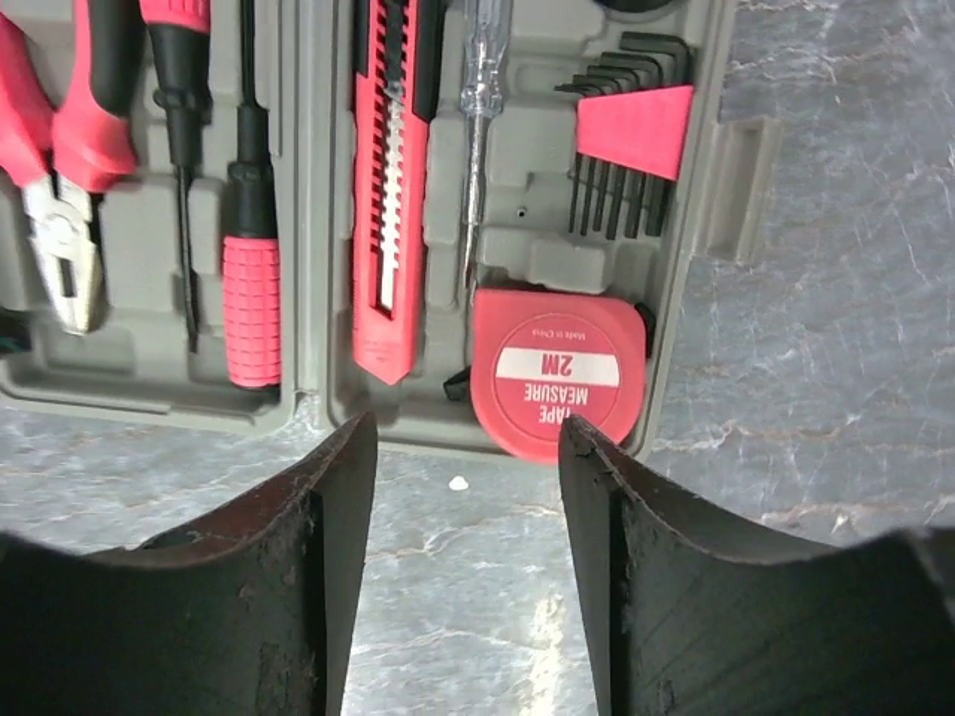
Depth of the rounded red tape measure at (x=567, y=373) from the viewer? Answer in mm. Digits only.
195
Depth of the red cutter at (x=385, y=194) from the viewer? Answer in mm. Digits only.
199
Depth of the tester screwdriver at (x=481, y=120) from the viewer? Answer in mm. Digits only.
187
